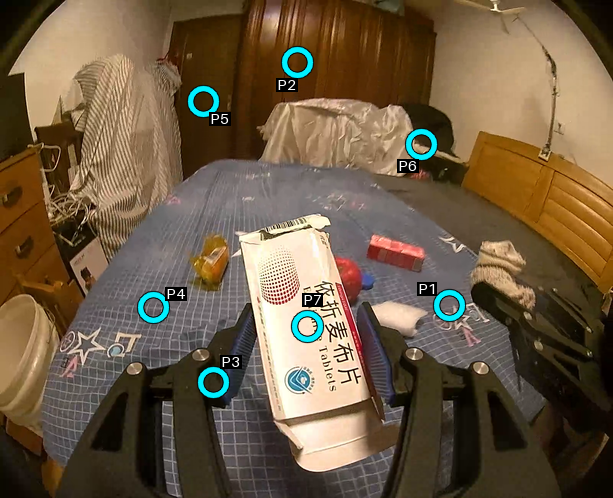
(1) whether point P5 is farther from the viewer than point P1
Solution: yep
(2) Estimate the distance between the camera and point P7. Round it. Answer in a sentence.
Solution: As far as I can tell, point P7 is 4 inches from the camera.
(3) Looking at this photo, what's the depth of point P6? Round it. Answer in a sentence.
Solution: Measured from the camera, point P6 is 58 inches away.
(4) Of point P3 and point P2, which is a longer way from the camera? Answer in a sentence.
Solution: Of point P3 and point P2, the one with the larger depth is point P2.
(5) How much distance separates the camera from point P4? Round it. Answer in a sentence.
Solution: The distance from the camera to point P4 is 11 inches.
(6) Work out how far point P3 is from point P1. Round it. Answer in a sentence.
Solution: The straight-line distance between point P3 and point P1 is 17 inches.
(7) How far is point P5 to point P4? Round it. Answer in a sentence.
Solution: The vector from point P5 to point P4 has a length of 97 inches.
